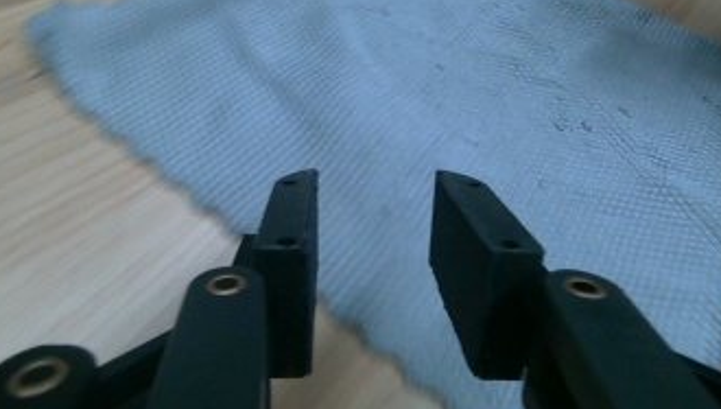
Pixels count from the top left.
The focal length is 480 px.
**Question:** the camera and the point at column 473, row 189 more than 0.23m apart? Format: JSON
**Answer:** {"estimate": false}

**Question:** How far off is the point at column 473, row 189 from the point at column 455, row 377? (Unit: metres) Format: JSON
**Answer:** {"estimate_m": 0.061}

**Question:** How much farther off is the point at column 385, row 134 than the point at column 400, row 324? (Unit: metres) Format: JSON
**Answer:** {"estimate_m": 0.036}

**Question:** The point at column 606, row 66 — depth? (Unit: metres) Format: JSON
**Answer:** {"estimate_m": 0.223}

